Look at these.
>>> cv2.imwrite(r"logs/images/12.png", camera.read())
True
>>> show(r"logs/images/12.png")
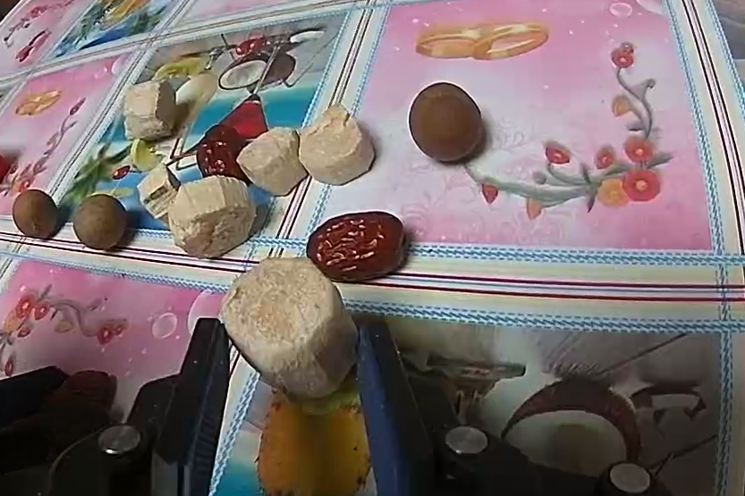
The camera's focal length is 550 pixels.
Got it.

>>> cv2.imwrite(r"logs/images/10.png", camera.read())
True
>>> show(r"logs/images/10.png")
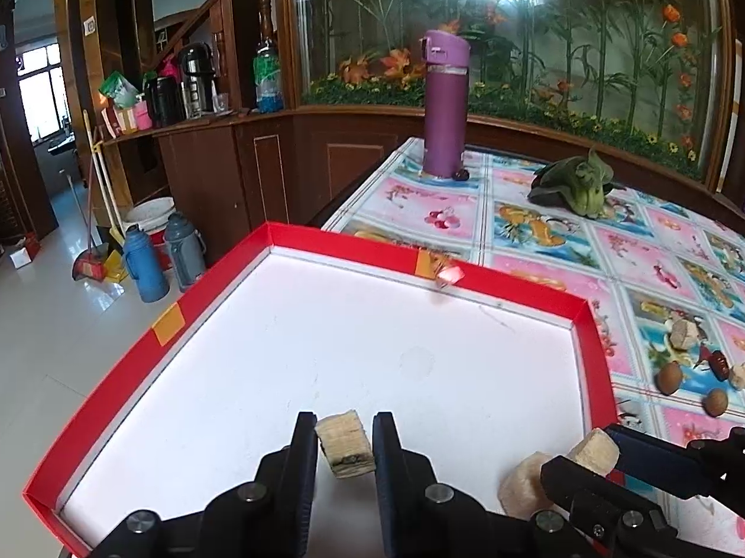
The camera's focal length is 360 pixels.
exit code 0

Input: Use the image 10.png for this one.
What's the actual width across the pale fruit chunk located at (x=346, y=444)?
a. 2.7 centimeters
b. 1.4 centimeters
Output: b.
